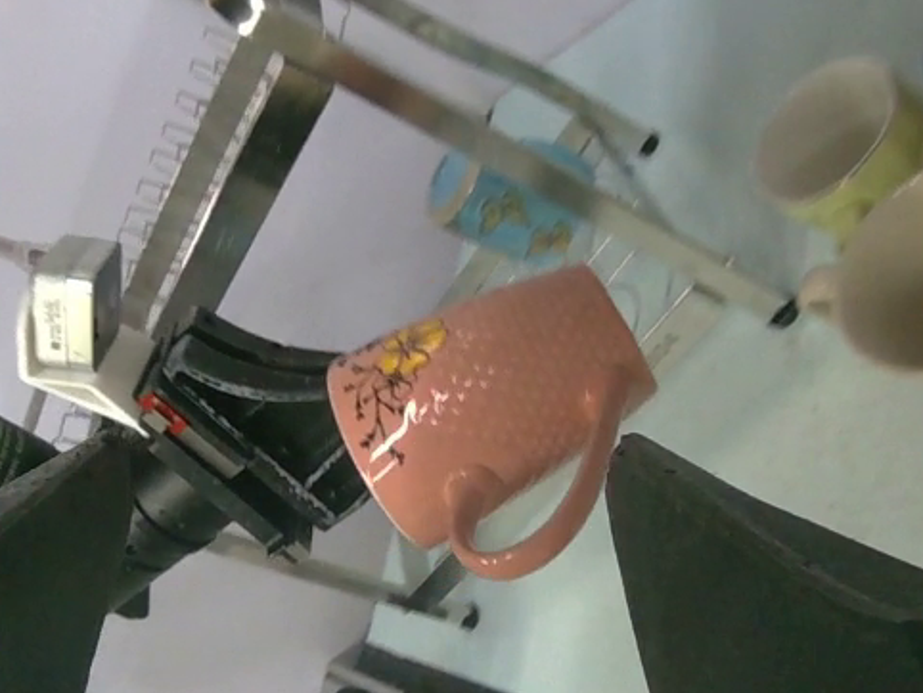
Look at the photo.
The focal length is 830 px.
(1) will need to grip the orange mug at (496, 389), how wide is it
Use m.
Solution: 0.102 m.
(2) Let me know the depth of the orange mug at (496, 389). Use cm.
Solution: 27.7 cm.
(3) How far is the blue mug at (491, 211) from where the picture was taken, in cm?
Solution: 69.3 cm.
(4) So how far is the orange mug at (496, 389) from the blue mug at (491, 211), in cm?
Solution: 44.0 cm.
